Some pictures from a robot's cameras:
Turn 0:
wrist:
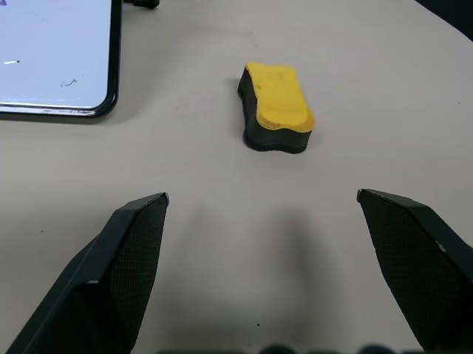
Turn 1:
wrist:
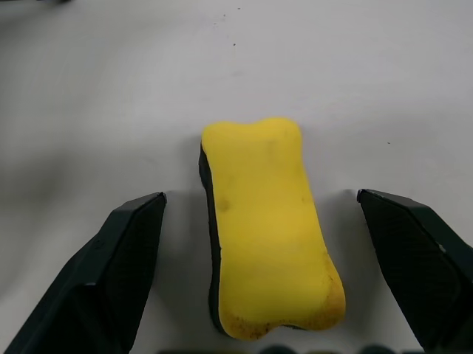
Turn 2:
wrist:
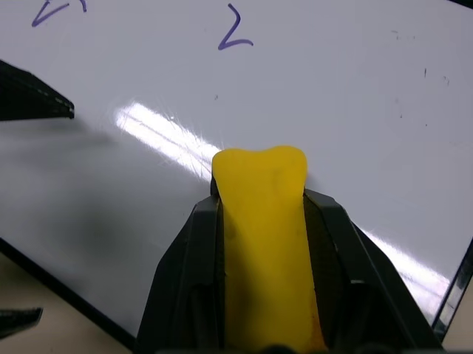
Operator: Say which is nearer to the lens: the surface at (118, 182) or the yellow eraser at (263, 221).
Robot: The yellow eraser at (263, 221).
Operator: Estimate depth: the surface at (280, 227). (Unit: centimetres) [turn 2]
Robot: 9.2 cm.
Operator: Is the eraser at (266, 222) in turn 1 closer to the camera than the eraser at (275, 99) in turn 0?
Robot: Yes.
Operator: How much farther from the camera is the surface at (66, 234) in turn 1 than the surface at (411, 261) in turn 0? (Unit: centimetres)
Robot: 2.6 cm.
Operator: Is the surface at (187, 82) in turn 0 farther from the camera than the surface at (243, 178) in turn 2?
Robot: Yes.
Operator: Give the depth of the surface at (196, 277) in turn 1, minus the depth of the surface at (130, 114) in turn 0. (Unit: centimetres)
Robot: -7.6 cm.
